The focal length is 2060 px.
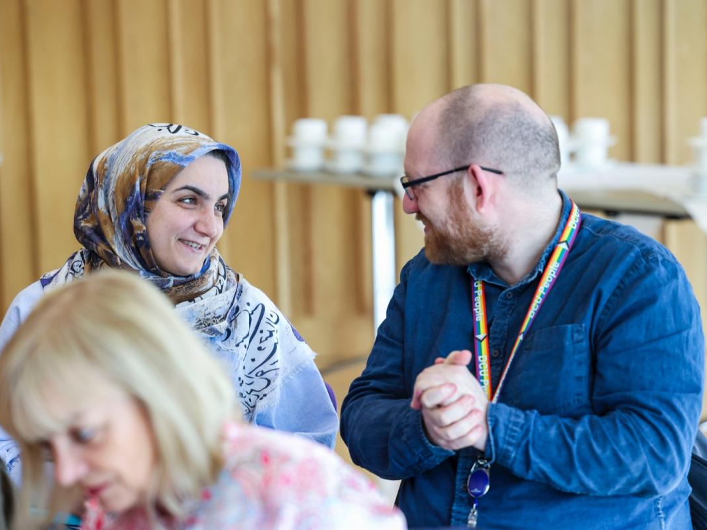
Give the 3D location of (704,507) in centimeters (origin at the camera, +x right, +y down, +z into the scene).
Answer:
(63, 44, 370)

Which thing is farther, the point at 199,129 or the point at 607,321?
the point at 199,129

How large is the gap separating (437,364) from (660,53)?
766cm

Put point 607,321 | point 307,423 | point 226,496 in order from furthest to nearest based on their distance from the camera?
point 307,423, point 607,321, point 226,496

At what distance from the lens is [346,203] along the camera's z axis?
1121 centimetres

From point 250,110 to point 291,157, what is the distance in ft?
1.12

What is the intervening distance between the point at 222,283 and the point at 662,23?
6552 mm

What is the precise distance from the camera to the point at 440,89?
36.4 ft

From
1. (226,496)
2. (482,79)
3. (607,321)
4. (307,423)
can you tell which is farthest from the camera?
(482,79)

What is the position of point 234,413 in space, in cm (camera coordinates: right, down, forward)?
(-13, 16, 229)

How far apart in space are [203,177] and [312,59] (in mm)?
6599

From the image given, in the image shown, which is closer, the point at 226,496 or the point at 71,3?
the point at 226,496

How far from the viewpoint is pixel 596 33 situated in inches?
426

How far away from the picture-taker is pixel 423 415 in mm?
3433

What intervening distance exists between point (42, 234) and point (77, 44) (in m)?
1.05

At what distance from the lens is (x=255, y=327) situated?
14.7ft

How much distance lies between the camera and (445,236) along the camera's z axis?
150 inches

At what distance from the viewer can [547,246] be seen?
147 inches

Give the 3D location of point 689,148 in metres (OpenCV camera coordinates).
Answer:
(1.77, -0.61, 10.81)

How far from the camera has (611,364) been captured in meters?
3.39

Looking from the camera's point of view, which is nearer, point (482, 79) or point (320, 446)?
point (320, 446)

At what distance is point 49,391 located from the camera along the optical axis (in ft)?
6.77

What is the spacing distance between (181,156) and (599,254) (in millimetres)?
1263
